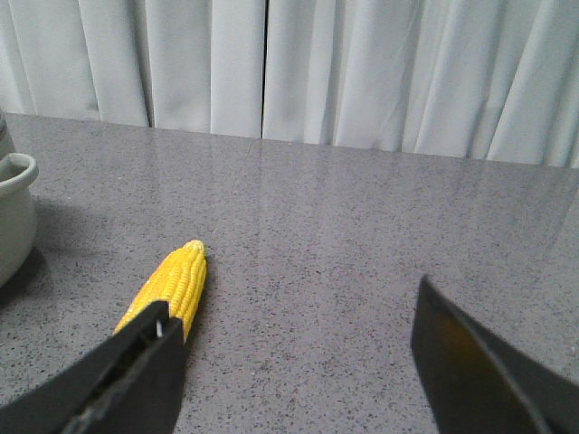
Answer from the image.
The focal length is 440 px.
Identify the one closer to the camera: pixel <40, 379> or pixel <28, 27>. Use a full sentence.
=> Between pixel <28, 27> and pixel <40, 379>, the nearer to the camera turns out to be pixel <40, 379>.
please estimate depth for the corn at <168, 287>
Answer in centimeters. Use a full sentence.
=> Measured from the camera, the corn at <168, 287> is 36 cm away.
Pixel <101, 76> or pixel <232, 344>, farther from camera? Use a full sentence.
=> Between pixel <101, 76> and pixel <232, 344>, the greater distance from the camera belongs to pixel <101, 76>.
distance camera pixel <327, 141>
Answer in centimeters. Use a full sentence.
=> The picture puts pixel <327, 141> at a depth of 80 cm.
